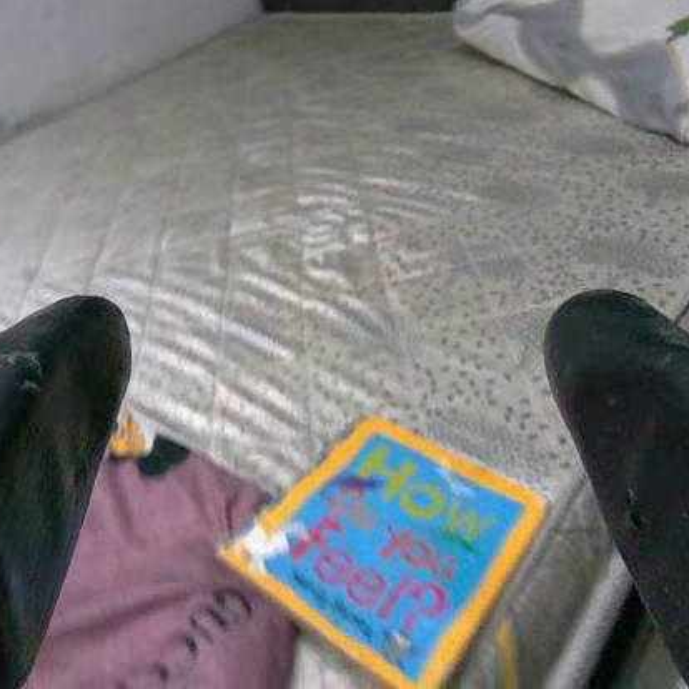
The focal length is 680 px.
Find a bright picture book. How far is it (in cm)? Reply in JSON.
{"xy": [391, 545], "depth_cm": 46.5}
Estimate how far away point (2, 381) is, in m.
0.070
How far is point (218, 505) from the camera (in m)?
0.524
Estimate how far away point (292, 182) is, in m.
0.990
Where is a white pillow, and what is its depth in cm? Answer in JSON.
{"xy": [643, 30], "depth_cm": 88.6}
